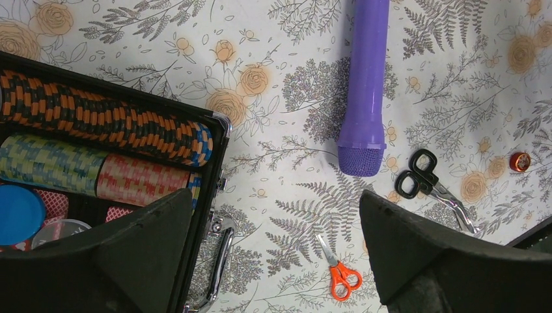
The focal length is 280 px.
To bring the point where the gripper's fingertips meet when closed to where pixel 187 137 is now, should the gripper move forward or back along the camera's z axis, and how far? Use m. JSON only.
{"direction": "forward", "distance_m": 0.087}

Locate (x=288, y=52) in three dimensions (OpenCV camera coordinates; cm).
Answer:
(1.1, -10.8, 28.1)

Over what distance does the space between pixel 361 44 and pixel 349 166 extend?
11.8 cm

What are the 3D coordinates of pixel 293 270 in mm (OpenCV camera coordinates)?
(18, 128, 322)

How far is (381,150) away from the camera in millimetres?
271

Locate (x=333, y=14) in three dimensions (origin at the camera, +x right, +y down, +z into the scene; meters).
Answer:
(0.058, -0.148, 0.284)

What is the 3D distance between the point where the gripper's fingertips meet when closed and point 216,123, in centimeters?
11.9

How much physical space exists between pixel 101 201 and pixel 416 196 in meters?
0.341

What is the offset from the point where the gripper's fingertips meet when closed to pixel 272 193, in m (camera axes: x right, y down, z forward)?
(-0.003, 0.018, 0.153)

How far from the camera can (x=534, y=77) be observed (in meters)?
0.351

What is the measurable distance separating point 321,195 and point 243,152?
0.329ft

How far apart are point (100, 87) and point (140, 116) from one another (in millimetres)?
38

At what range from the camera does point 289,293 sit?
1.070 feet

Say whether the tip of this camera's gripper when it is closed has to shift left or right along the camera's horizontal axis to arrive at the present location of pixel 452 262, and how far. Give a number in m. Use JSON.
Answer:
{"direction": "right", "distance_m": 0.045}

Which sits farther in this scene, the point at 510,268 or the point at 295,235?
the point at 295,235

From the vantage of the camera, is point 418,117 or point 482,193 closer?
point 418,117

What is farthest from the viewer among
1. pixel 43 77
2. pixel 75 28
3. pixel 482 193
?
pixel 482 193

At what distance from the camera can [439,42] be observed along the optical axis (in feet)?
1.034

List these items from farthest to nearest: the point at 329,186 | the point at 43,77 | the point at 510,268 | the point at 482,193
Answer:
the point at 482,193 > the point at 329,186 > the point at 43,77 > the point at 510,268

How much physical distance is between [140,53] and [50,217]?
0.167 meters

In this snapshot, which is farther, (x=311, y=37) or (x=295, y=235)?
(x=295, y=235)

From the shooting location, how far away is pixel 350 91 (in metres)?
0.277

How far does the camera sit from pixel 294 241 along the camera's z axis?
0.317 metres

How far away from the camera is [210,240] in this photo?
0.967 ft

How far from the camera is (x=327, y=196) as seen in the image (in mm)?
316

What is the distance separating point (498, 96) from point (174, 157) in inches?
15.17

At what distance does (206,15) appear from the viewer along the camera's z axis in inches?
10.22
